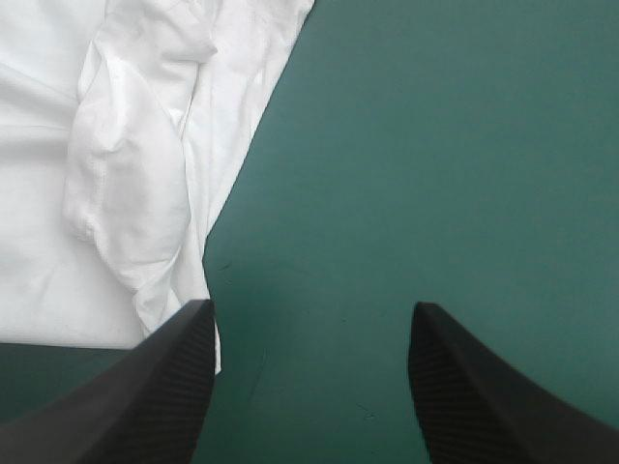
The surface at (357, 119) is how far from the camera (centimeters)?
Looks like 34.7 cm.

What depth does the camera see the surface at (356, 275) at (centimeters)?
Close to 32.9 cm.

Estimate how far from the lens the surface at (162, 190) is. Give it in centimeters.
Depth: 27.6 cm.

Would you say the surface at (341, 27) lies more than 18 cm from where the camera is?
yes

